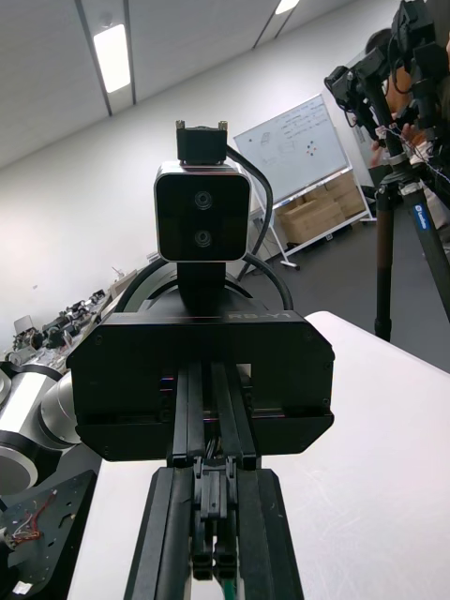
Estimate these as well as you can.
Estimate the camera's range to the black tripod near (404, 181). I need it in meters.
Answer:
The depth is 0.858 m.
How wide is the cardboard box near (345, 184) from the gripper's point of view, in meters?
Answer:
Something like 0.230 m.
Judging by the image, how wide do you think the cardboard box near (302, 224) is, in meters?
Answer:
0.434 m
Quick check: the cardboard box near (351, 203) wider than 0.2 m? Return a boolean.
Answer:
True
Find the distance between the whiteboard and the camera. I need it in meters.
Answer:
It's about 4.416 m away.
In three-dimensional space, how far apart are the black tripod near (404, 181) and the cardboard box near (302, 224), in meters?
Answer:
approx 3.994 m
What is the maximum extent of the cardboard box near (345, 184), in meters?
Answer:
around 0.359 m
